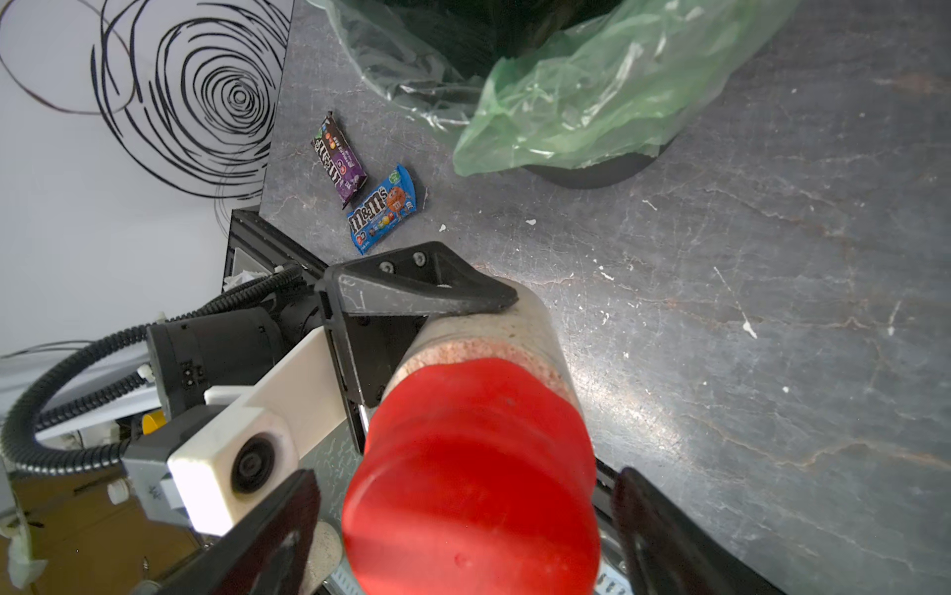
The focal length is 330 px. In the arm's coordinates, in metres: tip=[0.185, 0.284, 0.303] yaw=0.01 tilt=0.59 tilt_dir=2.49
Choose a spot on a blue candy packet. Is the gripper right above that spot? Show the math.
Blue candy packet: at (388, 205)
Where the gripper would land: (468, 486)
Offset right in the image ≈ -0.265 m
Offset up in the image ≈ 0.122 m
Image right, in the arm's axes = (cos(yaw), sin(yaw)) = (cos(0.01), sin(0.01)) = (1.000, 0.010)
Image up, in the arm's axes = (-sin(yaw), cos(yaw)) = (-0.010, 1.000)
Move = offset right × image right + offset up × image up = -0.265 × (1.000, 0.010) + 0.122 × (-0.010, 1.000) = (-0.266, 0.119) m
Target = tip + move = (0.185, 0.284) + (-0.266, 0.119) = (-0.081, 0.403) m
Distance to move = √((-0.266)² + 0.119²) = 0.291 m
Lined up (within 0.02 m)? 0.291 ≥ 0.02, so no
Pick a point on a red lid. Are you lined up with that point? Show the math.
Red lid: at (470, 513)
Where the gripper would land: (468, 486)
Offset right in the image ≈ 0.011 m
Offset up in the image ≈ 0.011 m, after correcting for the viewing angle (in raw pixels, the point is below the landing spot)
Image right, in the arm's axes = (cos(yaw), sin(yaw)) = (cos(0.01), sin(0.01)) = (1.000, 0.010)
Image up, in the arm's axes = (-sin(yaw), cos(yaw)) = (-0.010, 1.000)
Move = offset right × image right + offset up × image up = 0.011 × (1.000, 0.010) + 0.011 × (-0.010, 1.000) = (0.011, 0.011) m
Target = tip + move = (0.185, 0.284) + (0.011, 0.011) = (0.196, 0.295) m
Distance to move = √(0.011² + 0.011²) = 0.016 m
Lined up (within 0.02 m)? 0.016 < 0.02, so yes
